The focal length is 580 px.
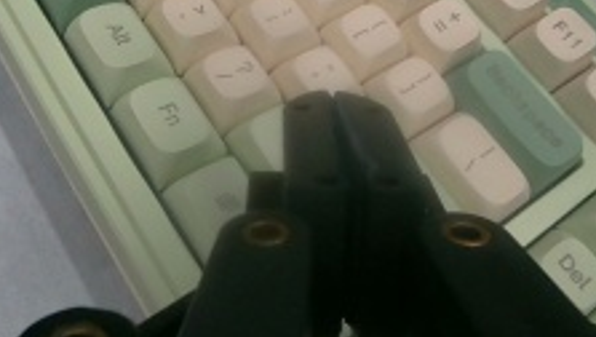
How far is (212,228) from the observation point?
11.7cm

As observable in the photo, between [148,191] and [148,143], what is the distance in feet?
0.03

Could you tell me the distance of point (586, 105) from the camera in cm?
15.0

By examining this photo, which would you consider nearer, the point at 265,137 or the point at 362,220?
the point at 362,220

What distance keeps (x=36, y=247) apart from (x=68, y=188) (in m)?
0.02

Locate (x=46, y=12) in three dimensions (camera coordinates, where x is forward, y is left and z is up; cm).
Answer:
(13.8, 6.1, 3.8)

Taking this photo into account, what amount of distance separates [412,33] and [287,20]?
0.109 ft

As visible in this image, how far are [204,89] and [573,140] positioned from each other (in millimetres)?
89

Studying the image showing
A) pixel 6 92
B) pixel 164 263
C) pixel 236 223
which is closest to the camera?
pixel 236 223

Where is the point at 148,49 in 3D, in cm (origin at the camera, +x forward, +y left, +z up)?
(13.1, 3.4, 2.7)

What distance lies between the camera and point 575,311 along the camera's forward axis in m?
0.06

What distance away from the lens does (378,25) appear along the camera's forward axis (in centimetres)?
14.7

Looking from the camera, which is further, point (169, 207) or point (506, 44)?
point (506, 44)

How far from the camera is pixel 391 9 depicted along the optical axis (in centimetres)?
15.2

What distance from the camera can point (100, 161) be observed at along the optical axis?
124mm

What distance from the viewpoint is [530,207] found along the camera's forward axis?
5.55 inches

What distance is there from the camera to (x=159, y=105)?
125 mm

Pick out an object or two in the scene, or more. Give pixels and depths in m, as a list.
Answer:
- Fn key [169,116]: 0.125 m
